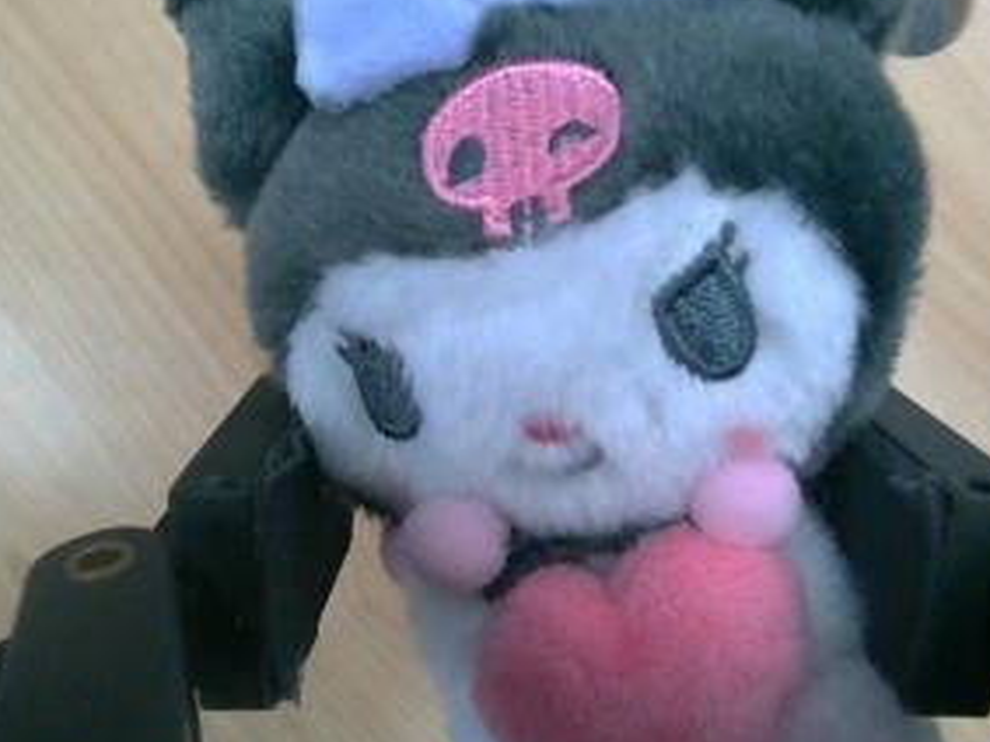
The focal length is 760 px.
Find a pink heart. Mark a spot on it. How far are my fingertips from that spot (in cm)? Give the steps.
Where the fingertips would meet: at (555, 407), depth ~ 11.2 cm
Pink heart: at (641, 659), depth ~ 6.8 cm
Ahead = object depth - fingertip depth = 6.8 - 11.2 = -4.4 cm
Right of the fingertips ~ 0.4 cm
Down from the fingertips ~ 2.0 cm
Straight-line distance = sqrt(ahead**2 + right**2 + down**2) = sqrt((-4.4)**2 + 0.4**2 + 2.0**2) = 4.8 cm
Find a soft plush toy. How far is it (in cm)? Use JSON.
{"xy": [561, 162], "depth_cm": 6.5}
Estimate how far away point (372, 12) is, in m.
0.064
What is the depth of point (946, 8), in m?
0.297
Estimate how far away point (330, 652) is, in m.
0.292
